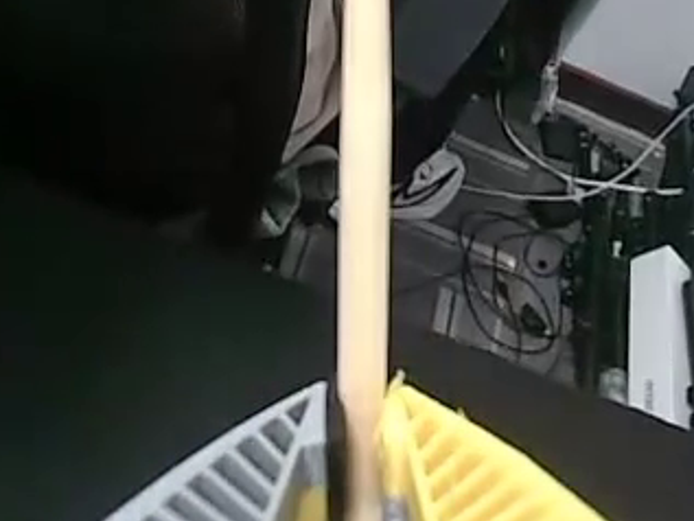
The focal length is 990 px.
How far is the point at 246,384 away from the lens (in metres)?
0.446

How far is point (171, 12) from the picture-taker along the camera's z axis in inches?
17.22

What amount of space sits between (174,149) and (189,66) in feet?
0.266

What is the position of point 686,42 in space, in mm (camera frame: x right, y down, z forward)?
(562, -361, 1616)

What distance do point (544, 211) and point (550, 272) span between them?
0.393ft

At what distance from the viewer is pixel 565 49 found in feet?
5.659

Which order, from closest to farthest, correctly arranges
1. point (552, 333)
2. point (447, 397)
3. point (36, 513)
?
1. point (36, 513)
2. point (447, 397)
3. point (552, 333)

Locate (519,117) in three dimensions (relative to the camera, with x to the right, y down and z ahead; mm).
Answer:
(297, -246, 1689)

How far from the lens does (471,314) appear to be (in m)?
1.397

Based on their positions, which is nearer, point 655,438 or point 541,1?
point 655,438

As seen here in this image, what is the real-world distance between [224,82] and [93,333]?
0.469 ft

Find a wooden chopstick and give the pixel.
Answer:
(360, 154)

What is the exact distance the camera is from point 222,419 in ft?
1.421

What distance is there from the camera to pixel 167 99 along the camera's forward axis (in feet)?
1.642

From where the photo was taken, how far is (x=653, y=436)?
51.6 cm

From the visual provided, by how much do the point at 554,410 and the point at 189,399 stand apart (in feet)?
0.614

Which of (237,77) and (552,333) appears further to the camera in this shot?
(552,333)

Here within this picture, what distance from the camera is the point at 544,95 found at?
1732mm
